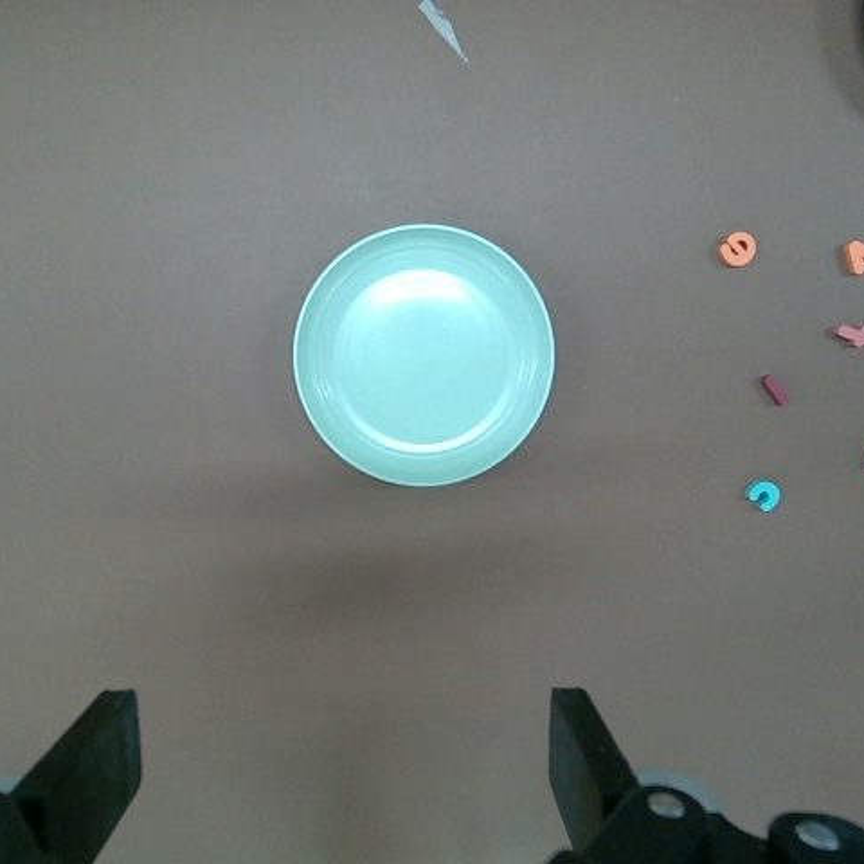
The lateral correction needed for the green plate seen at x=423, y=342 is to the right.
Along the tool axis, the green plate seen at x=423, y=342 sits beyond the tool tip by 38.9 centimeters.
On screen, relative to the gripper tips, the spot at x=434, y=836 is lower.
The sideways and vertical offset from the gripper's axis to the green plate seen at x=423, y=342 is 3.5 centimeters right and 10.4 centimeters up.
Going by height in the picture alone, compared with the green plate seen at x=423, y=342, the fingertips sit lower.
